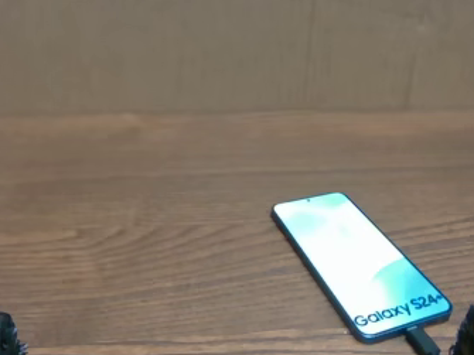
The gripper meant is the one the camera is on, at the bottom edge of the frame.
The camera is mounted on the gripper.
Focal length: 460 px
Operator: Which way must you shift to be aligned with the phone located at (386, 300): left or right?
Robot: Going by the photo, right.
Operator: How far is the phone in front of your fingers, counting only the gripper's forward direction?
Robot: The phone is 0.177 m ahead.
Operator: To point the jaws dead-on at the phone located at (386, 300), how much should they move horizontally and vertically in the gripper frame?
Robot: You'd move 0.099 m right and 0.144 m down.
